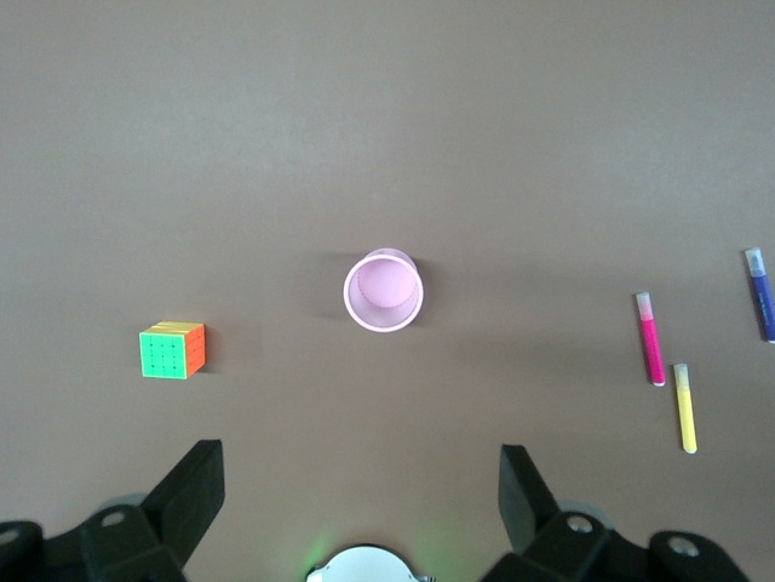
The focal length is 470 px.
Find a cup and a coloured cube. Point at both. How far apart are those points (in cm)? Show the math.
Cup: pixel (383, 285), depth: about 62.2 cm
Coloured cube: pixel (171, 344), depth: about 60.0 cm
Difference in the image plane: about 28.3 cm
Depth difference = 62.2 - 60.0 = 2.2 cm
Total distance = sqrt(difference in the image plane^2 + depth difference^2) = sqrt(28.3^2 + 2.2^2) = 28.4 cm
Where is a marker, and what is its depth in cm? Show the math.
Position in the image: (644, 300)
Edge pixels: (642, 292), (659, 385)
Size in pixels = sqrt((659 - 642)^2 + (385 - 292)^2) = 95 px
Actual size: about 13.0 cm
Distance from the camera = focal length * actual size / size in pixels = 470 * 13.0 / 95 = 64.3 cm
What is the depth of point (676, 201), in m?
0.591
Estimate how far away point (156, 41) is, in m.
0.582
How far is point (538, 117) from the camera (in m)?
0.579
